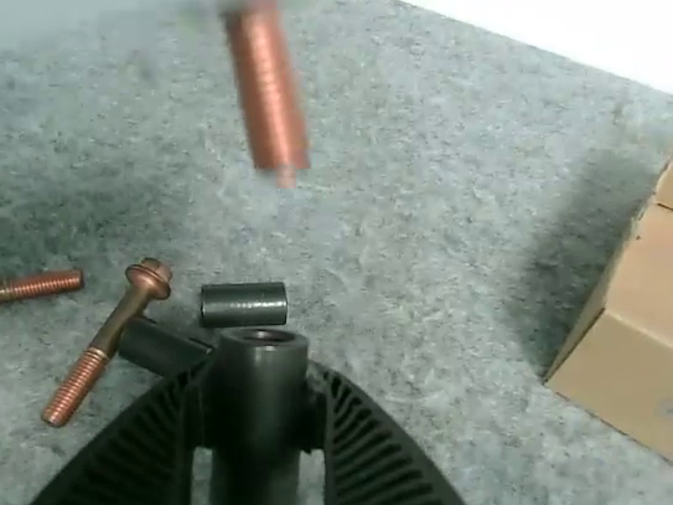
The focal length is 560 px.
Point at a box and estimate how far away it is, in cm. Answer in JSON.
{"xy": [624, 344], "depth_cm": 18.7}
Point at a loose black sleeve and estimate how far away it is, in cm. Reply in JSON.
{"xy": [242, 303], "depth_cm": 22.6}
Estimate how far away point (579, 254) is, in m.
0.272
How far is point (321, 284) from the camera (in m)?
0.248
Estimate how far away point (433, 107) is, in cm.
34.9
